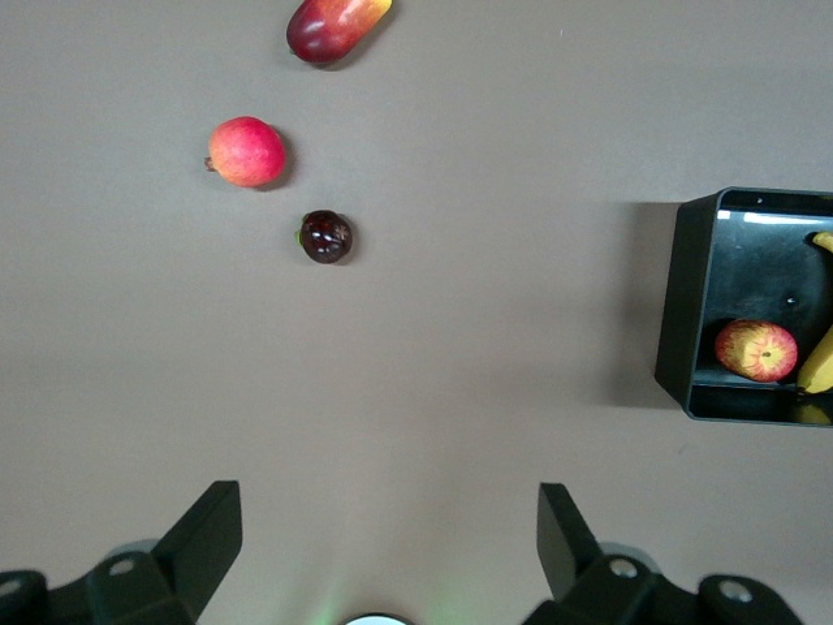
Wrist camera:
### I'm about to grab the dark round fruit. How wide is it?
Maybe 6 centimetres.

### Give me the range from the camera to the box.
The camera is 54 centimetres from the box.

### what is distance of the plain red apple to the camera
Maybe 54 centimetres.

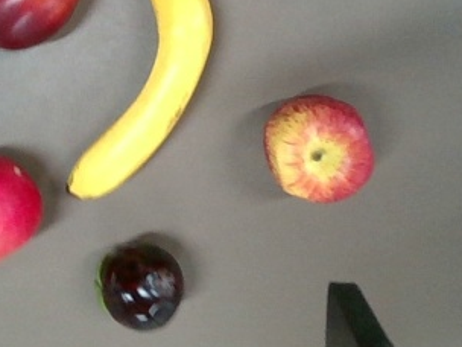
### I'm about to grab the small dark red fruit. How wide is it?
Maybe 6 centimetres.

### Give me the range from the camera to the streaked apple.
The camera is 37 centimetres from the streaked apple.

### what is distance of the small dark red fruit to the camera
Maybe 41 centimetres.

